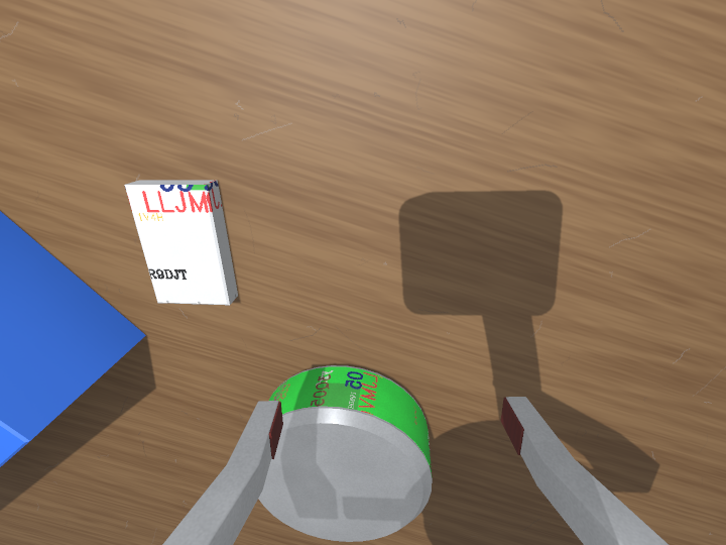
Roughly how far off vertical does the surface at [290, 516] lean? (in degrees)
Around 90°.
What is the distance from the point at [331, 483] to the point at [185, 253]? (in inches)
Around 5 inches.
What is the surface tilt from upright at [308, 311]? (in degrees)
Around 90°.
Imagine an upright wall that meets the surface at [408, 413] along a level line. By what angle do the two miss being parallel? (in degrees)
Around 0°.
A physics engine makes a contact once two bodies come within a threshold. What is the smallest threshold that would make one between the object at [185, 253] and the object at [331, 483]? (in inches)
Around 2 inches.
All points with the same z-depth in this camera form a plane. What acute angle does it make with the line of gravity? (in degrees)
Around 65°.
